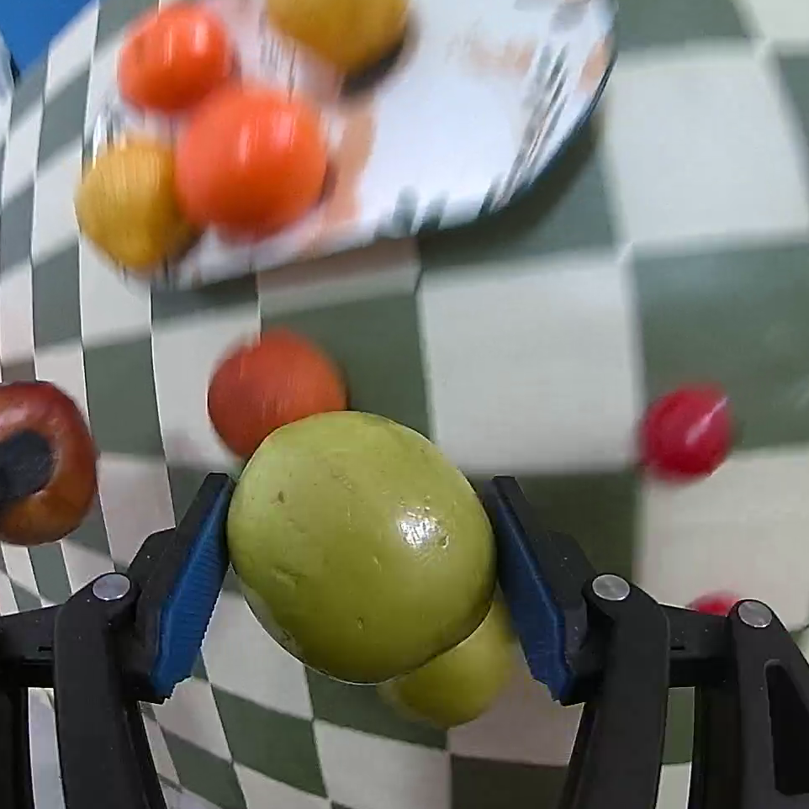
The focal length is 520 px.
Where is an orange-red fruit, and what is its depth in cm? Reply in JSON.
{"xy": [275, 387], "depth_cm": 18.3}
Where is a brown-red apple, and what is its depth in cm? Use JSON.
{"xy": [66, 428], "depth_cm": 14.7}
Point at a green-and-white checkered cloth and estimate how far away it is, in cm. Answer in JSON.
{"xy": [742, 160], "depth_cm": 14.2}
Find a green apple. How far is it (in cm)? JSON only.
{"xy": [359, 547], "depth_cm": 8.9}
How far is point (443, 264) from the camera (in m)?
0.199
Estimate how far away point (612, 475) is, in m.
0.170
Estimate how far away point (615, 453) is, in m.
0.169
